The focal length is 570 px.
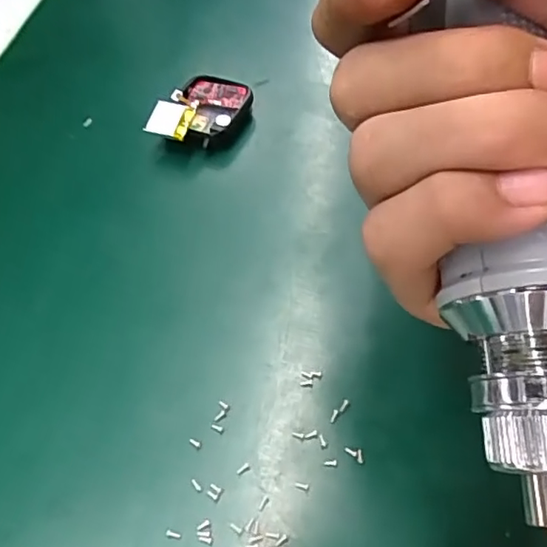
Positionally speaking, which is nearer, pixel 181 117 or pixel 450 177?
pixel 450 177

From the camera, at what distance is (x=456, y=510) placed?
0.178 metres

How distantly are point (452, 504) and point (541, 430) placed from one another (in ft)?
0.281

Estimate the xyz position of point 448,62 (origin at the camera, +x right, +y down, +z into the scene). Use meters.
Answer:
(0.034, -0.041, 0.109)

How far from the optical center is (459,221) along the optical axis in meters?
0.107

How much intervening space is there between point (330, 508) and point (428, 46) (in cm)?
13.8

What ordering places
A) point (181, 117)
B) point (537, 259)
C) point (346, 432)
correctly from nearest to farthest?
point (537, 259)
point (346, 432)
point (181, 117)

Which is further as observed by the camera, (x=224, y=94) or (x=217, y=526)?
(x=224, y=94)

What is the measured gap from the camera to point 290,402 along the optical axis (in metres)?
0.202

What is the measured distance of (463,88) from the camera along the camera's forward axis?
109mm

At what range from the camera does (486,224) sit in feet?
0.348

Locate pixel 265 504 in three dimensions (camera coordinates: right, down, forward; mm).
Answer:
(-2, 74, 181)

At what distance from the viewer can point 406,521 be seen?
178 millimetres

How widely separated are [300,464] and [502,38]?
0.139 m

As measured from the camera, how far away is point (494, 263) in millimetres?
111

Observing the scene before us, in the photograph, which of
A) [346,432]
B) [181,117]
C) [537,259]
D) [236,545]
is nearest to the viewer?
[537,259]

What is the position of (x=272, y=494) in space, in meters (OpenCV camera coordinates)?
(0.000, 0.071, 0.183)

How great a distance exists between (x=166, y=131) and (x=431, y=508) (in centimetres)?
19.8

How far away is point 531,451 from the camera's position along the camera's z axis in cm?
10.5

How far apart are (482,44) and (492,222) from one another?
3.4cm

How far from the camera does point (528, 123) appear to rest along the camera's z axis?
0.332 feet

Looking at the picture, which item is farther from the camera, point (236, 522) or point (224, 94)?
point (224, 94)
